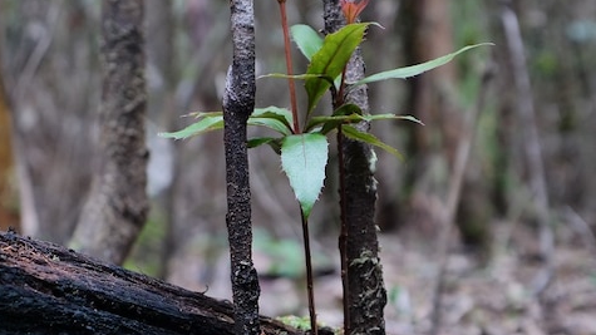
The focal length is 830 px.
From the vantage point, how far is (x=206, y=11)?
596 cm

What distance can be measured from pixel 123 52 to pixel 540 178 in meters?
2.74

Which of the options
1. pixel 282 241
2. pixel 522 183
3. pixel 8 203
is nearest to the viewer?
pixel 8 203

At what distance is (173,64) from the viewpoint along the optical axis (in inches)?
184

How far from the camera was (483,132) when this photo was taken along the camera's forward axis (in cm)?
773

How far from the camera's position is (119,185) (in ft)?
9.04

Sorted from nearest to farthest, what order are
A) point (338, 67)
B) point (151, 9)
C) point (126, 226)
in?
point (338, 67) → point (126, 226) → point (151, 9)

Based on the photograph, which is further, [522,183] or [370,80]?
[522,183]

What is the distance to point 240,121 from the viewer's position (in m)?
1.41

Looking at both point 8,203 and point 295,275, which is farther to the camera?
point 295,275

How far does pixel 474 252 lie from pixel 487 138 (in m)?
1.60

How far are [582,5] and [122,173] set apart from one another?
30.6 feet

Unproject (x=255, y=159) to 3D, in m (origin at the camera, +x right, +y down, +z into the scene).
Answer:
(-0.31, -0.05, 5.91)

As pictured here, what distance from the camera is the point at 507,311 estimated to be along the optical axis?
465 centimetres

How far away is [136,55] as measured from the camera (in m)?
2.77

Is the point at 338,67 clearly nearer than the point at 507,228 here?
Yes

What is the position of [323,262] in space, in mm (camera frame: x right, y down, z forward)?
(176, 674, 5841)

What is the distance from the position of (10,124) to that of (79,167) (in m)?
2.93

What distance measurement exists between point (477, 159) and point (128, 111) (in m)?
4.88

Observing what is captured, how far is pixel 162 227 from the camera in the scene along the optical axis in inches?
242

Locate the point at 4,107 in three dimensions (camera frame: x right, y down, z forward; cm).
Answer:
(-149, -31, 415)

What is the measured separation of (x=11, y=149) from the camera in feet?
13.4

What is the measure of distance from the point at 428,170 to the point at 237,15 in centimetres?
593
